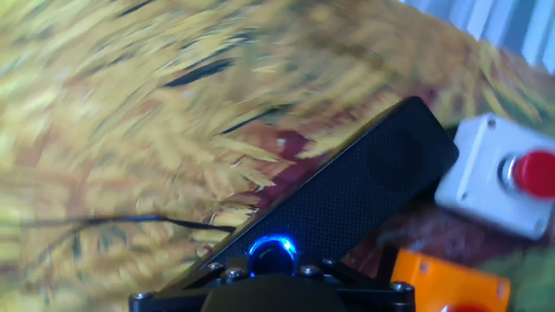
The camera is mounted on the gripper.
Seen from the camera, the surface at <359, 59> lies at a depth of 34.4 centimetres.
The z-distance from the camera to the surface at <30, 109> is 31.0 centimetres.
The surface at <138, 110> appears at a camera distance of 31.9 centimetres.
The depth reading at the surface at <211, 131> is 32.3 centimetres.
